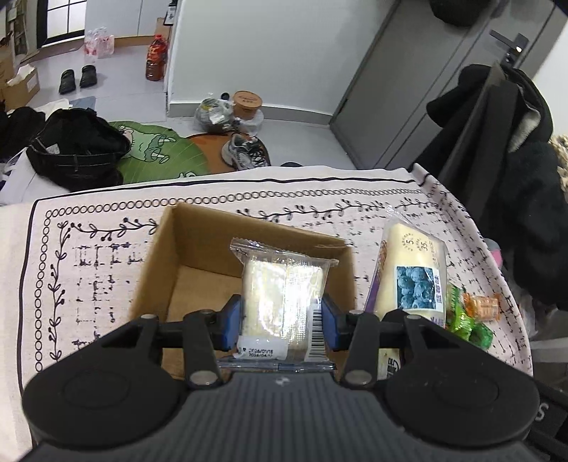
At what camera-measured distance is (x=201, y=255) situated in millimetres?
247

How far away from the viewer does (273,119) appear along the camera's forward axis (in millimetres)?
1307

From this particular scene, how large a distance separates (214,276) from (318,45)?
1.220 m

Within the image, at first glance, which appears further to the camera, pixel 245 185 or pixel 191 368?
pixel 245 185

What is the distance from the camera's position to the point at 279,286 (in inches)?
5.41

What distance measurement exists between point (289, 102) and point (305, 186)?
3.559ft

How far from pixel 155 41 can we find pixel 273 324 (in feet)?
5.194

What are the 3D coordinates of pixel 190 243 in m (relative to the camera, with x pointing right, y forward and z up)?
(-0.084, 0.234, -0.005)

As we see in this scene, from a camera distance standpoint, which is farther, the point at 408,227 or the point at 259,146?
the point at 259,146

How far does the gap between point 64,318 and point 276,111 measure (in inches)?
52.03

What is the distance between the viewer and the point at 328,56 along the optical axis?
1067mm

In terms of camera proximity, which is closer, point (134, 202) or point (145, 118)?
point (134, 202)

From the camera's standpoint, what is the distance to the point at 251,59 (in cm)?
99.0

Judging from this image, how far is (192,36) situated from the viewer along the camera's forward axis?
0.813 meters

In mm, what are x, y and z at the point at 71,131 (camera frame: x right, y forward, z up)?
(-688, 607, 346)

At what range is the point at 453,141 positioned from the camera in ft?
1.705

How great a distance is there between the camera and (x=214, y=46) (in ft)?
2.904

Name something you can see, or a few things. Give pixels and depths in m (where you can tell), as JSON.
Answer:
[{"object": "patterned cloth", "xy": [89, 256], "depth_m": 0.232}, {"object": "grey door", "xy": [419, 89], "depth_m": 0.882}, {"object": "grey trainer", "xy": [245, 153], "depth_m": 0.925}, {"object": "green leaf-shaped mat", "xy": [167, 153], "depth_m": 0.937}, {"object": "clear-wrapped pale cake", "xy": [280, 299]}, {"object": "large red bottle", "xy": [156, 59], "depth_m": 1.084}]
